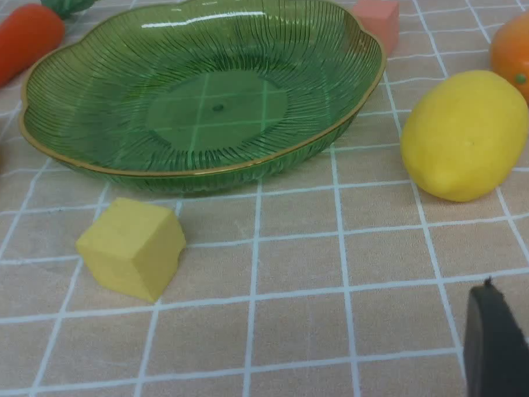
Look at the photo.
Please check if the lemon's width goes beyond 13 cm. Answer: nope
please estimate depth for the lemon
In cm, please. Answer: about 26.8 cm
